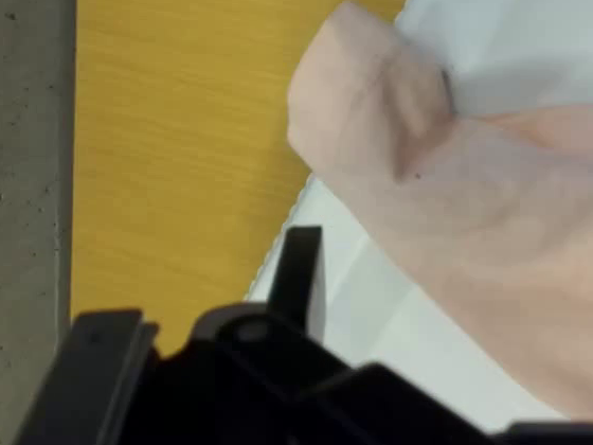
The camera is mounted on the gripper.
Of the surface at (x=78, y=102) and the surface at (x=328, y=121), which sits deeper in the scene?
surface at (x=78, y=102)

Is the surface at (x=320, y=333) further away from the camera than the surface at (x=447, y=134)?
No

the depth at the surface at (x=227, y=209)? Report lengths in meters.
0.436

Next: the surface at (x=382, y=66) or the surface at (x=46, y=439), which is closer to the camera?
surface at (x=46, y=439)

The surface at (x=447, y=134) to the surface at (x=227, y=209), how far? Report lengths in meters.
0.254

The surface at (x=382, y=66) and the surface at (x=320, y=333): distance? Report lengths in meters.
0.075

